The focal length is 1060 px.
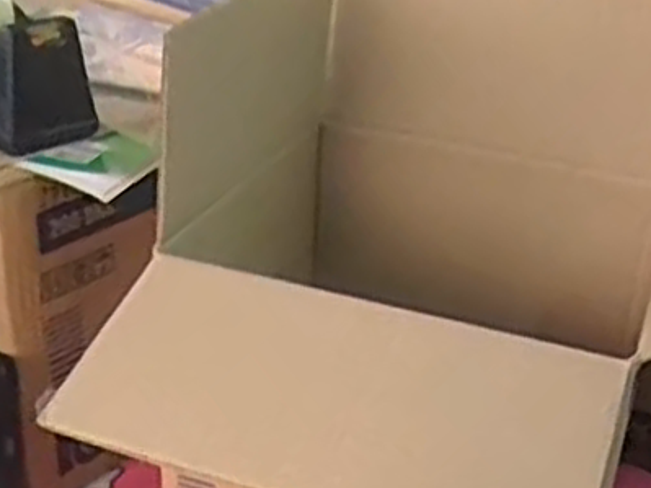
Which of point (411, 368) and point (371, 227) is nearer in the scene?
point (411, 368)

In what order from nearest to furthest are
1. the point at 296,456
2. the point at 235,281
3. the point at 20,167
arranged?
1. the point at 296,456
2. the point at 235,281
3. the point at 20,167

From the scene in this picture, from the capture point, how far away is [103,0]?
115.5cm

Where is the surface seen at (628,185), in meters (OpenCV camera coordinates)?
(0.242, -0.047, 0.836)

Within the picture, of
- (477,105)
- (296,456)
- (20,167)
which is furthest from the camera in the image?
(477,105)

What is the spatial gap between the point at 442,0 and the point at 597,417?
1.308 ft

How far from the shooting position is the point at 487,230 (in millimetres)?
905

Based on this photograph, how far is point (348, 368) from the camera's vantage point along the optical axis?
582 mm

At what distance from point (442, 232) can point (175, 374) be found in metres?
0.391

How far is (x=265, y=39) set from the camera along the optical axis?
2.828ft

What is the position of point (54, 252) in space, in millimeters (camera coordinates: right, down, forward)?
(-200, 6, 798)

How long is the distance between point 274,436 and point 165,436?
5.8 cm

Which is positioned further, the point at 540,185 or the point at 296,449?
the point at 540,185

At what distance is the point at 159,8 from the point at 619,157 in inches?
20.68

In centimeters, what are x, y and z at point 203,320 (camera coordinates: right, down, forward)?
(-6.9, 4.4, 60.6)

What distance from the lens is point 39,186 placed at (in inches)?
29.87

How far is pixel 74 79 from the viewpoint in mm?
771

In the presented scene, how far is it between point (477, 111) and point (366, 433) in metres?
0.387

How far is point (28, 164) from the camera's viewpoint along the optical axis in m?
0.756

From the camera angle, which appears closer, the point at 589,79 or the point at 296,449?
the point at 296,449

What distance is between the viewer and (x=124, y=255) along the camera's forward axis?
84.1 cm

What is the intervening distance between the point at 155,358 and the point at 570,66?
41.1 centimetres

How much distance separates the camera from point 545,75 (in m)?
0.829
